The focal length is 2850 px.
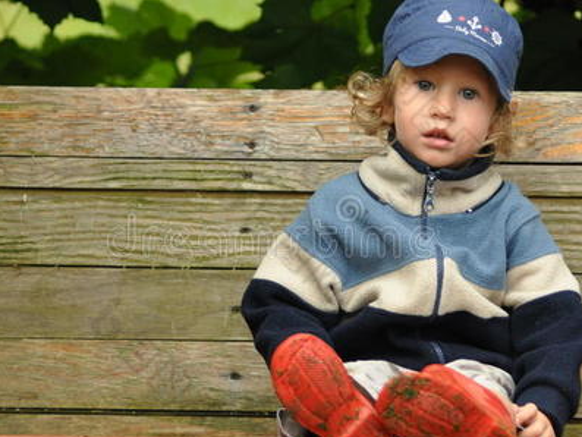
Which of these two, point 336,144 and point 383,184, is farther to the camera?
point 336,144

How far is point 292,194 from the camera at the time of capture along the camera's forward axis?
6321 mm

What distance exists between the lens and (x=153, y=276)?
20.8ft

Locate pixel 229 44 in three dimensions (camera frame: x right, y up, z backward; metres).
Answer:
(-0.17, 0.49, -8.02)

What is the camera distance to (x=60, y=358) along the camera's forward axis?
628 cm

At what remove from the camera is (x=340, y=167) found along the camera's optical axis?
6.33 metres

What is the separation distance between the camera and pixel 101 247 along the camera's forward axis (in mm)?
6350

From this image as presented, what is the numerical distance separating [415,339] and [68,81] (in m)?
3.00

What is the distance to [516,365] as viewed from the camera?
4966 millimetres

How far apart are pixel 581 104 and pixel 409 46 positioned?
54.0 inches

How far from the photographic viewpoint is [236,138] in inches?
251

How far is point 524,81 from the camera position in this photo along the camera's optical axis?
7.06 metres

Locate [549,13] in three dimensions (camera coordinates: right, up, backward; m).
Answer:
(0.66, 0.52, -7.30)

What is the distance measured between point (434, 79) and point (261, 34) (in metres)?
2.18

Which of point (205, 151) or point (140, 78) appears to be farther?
point (140, 78)

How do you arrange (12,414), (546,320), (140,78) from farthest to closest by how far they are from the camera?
(140,78)
(12,414)
(546,320)

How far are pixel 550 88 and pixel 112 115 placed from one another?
1244 mm

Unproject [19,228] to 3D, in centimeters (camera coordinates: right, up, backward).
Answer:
(-61, -2, -636)

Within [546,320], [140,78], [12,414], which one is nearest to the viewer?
[546,320]

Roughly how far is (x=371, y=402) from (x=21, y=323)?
1.70 m

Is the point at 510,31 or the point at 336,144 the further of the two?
the point at 336,144

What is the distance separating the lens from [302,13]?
7256mm

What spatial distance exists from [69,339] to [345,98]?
814 mm
